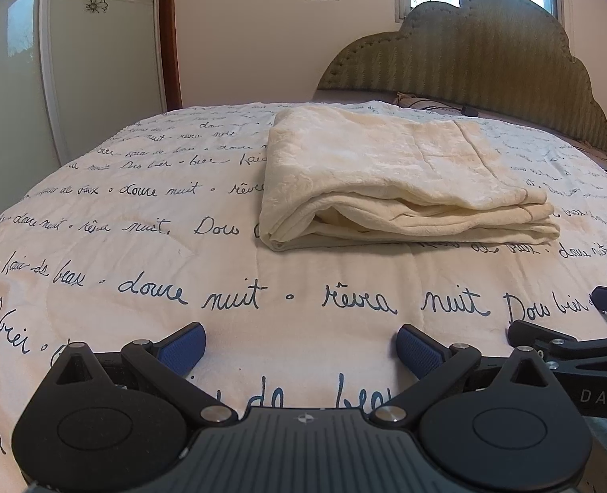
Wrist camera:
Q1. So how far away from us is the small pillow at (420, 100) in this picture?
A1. 1171 millimetres

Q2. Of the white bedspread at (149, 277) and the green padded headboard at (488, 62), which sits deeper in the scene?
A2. the green padded headboard

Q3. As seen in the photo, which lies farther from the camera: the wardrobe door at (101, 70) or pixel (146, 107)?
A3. pixel (146, 107)

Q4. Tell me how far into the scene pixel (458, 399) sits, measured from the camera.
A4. 61 millimetres

